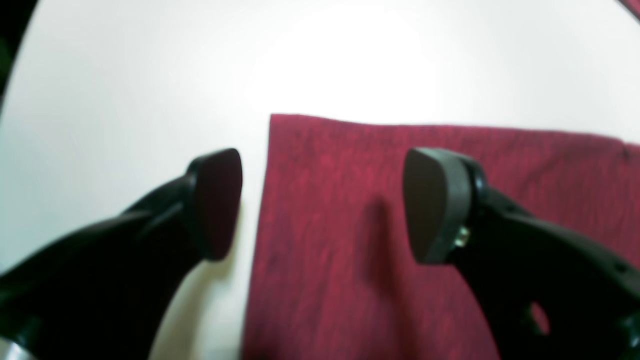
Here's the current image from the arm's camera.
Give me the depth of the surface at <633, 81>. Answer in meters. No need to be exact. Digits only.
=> 0.17
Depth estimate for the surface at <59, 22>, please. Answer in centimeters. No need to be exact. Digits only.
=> 17
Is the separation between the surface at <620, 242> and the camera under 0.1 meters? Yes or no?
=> no
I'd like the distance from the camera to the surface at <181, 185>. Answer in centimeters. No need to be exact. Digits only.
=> 7
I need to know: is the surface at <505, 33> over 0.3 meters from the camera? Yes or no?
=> no
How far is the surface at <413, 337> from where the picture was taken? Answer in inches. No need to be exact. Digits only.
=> 6
